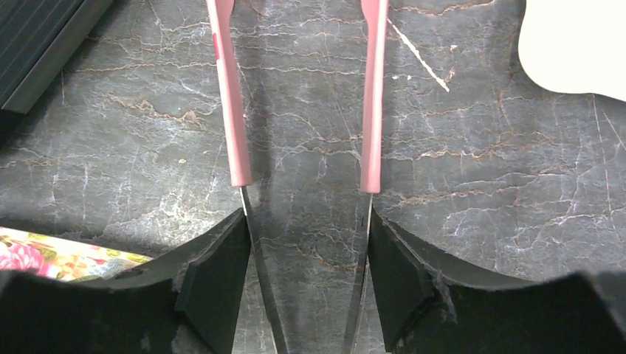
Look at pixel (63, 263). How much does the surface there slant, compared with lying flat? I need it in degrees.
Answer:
Approx. 1°
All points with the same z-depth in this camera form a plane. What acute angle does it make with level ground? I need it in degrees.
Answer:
Approx. 6°
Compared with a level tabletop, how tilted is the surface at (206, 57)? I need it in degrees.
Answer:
Approx. 0°
